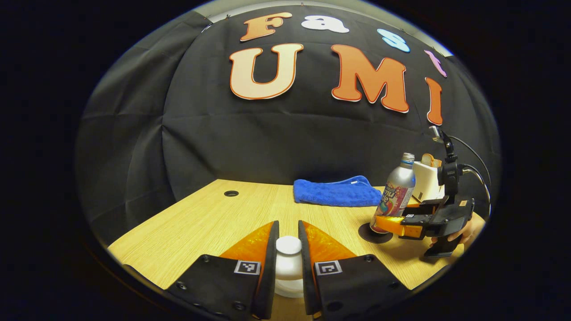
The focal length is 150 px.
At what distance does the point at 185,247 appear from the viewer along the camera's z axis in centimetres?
17.6

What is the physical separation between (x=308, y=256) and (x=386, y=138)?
582 mm

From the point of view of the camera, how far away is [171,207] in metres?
0.306

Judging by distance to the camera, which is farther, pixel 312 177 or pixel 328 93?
pixel 312 177

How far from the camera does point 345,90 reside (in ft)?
1.402

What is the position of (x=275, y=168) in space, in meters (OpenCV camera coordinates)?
(-0.044, 0.029, 0.567)

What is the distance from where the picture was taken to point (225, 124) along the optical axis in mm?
512

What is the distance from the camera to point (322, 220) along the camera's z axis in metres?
0.340

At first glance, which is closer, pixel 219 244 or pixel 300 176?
pixel 219 244

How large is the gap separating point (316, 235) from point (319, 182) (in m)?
0.477

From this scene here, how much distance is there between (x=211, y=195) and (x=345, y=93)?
2.085ft

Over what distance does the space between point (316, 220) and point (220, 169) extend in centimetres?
46.3

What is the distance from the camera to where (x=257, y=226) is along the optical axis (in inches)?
12.07

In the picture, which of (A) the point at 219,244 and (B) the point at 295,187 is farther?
(B) the point at 295,187

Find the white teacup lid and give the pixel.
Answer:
[288,260]

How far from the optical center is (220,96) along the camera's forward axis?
18.75 inches

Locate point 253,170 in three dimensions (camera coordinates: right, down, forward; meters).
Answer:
(-0.135, 0.036, 0.575)

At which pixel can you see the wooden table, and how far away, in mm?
[200, 223], 276 mm

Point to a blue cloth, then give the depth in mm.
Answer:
(337,191), 458 mm

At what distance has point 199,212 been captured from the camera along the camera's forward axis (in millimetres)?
324
